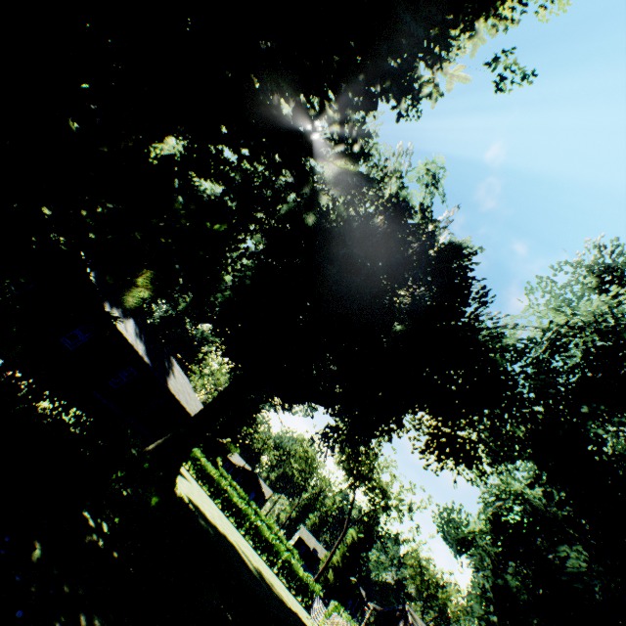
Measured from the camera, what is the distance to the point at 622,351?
1848 cm

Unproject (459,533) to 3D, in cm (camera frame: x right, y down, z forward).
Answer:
(1351, 2038, 2892)

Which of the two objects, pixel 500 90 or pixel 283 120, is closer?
pixel 283 120

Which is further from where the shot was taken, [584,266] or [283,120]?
[584,266]

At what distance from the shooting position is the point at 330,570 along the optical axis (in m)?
47.9

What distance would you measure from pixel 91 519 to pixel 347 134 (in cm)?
2379

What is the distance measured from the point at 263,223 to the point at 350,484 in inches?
1471

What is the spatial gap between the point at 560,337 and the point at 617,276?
5.77 meters

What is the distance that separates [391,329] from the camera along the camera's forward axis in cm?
2266

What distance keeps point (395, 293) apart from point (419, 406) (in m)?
8.94

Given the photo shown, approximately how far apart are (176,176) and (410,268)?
28.1 metres

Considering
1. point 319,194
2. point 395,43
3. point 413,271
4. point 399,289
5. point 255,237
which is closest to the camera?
point 319,194

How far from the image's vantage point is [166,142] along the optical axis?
547 inches

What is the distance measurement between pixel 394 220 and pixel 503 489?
79.4 feet

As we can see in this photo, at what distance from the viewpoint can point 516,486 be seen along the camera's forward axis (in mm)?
25875

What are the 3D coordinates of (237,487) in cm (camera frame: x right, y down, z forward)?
(-1309, 3016, 5406)

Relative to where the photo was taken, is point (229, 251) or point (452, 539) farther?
point (452, 539)

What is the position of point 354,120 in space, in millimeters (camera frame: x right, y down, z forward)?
(1009, -4665, 7598)

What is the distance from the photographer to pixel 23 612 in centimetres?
430

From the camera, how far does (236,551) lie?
68.6ft

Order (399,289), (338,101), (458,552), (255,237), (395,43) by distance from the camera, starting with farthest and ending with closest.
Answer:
(458,552), (399,289), (255,237), (338,101), (395,43)

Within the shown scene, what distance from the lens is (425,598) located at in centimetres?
6312

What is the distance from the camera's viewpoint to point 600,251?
21.2 meters
